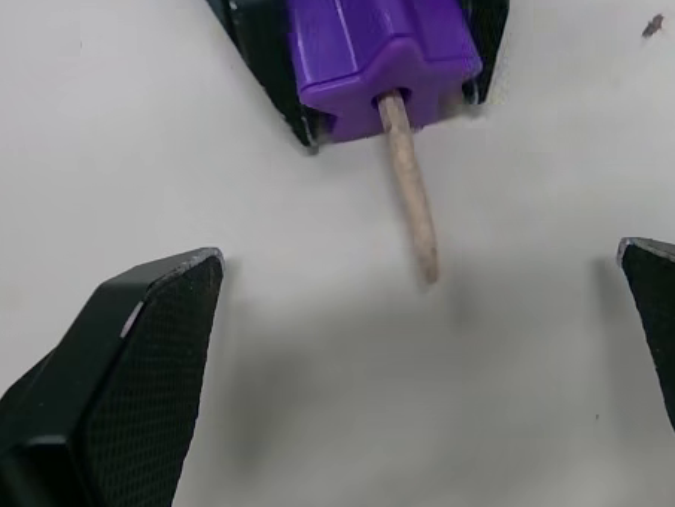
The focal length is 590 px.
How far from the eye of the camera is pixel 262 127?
0.393 ft

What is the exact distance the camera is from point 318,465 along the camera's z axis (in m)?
0.11

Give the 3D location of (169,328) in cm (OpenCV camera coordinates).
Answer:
(-2.2, 1.0, 7.9)

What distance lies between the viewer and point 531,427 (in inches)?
4.14

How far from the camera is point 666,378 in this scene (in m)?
0.09

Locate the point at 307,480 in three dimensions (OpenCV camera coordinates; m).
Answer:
(-0.005, 0.040, 0.105)

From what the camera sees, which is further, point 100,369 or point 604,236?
point 604,236

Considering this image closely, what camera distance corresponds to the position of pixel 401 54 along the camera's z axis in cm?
9.2

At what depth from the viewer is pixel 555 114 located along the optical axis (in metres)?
0.12

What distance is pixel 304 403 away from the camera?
0.11m

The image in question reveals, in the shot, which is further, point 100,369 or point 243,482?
point 243,482

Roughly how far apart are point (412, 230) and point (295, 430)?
0.136ft

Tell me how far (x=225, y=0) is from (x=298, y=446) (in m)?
0.08

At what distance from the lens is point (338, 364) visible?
0.359ft

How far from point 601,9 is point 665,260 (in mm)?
69

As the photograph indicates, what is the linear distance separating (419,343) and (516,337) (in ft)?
0.06

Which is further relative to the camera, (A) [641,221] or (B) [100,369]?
(A) [641,221]
